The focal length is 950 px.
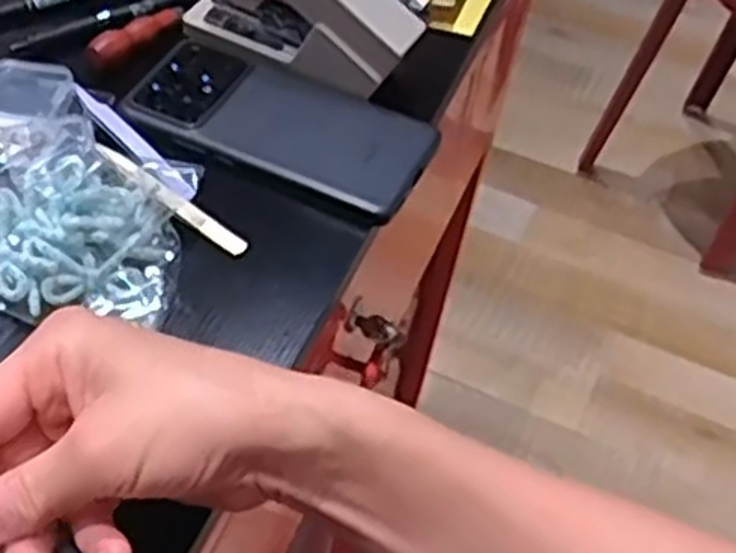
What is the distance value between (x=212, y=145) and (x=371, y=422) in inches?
8.58

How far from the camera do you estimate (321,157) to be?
1.604ft

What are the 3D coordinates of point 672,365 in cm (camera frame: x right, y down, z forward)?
(40.3, 12.1, 135.0)

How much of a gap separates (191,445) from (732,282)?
126.1 centimetres

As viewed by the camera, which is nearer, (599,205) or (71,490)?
(71,490)

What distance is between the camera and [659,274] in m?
1.447

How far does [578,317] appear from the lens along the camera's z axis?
56.03 inches

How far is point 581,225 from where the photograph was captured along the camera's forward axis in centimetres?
150.0

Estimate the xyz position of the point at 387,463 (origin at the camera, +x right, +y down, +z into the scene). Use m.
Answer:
(0.006, 0.064, 0.327)

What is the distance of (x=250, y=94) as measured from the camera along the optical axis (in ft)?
1.667

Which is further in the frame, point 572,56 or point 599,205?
point 572,56

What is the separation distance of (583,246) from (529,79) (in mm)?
348

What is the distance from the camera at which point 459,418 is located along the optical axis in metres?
1.291

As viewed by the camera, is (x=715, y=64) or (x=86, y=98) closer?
(x=86, y=98)

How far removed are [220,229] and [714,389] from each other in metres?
1.031

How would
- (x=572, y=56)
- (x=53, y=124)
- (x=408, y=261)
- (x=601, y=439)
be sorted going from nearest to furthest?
(x=53, y=124)
(x=601, y=439)
(x=408, y=261)
(x=572, y=56)

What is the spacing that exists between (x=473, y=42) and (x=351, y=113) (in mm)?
119

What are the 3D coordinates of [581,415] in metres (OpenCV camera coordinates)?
(0.280, 0.185, 1.312)

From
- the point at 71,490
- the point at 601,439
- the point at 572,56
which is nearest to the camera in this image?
the point at 71,490

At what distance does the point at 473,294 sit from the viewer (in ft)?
4.681

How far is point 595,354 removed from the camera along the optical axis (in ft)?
4.504

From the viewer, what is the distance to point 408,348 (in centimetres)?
102.7

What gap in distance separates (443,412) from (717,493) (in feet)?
1.144
